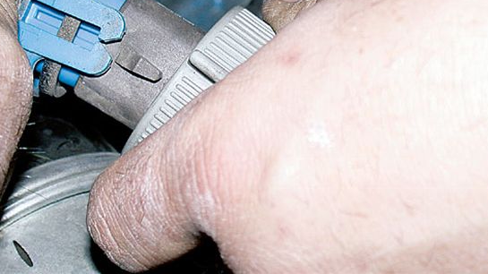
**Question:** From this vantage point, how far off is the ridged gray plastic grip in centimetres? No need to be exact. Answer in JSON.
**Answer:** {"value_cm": 19}

